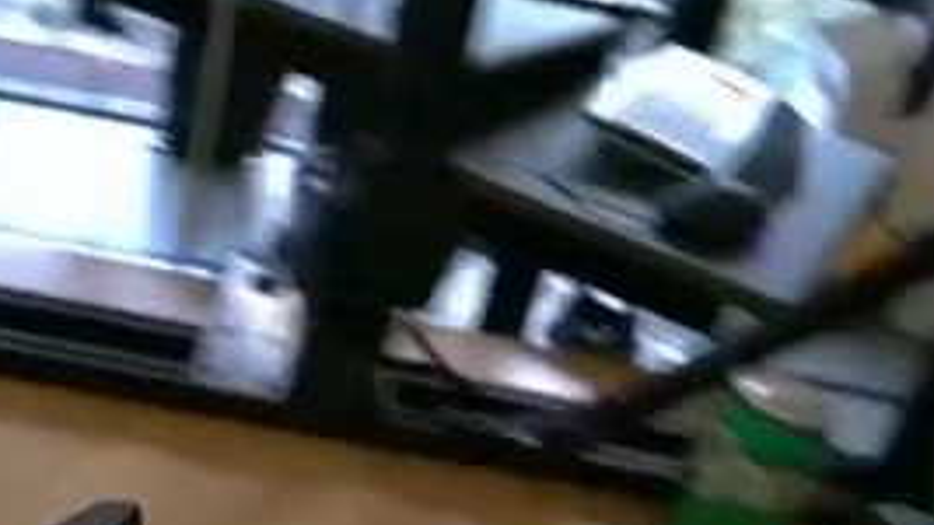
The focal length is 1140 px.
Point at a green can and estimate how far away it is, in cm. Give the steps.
Position in the image: (760, 460)
Edge pixels: (693, 468), (801, 509)
Size in pixels = sqrt((801 - 693)^2 + (509 - 468)^2) = 116 px
Real size ≈ 5.8 cm
Distance = focal length * real size / size in pixels = 1140 * 5.8 / 116 = 57.0 cm
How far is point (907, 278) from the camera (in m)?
0.640
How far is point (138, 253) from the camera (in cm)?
274.5
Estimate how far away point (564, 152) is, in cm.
105.3
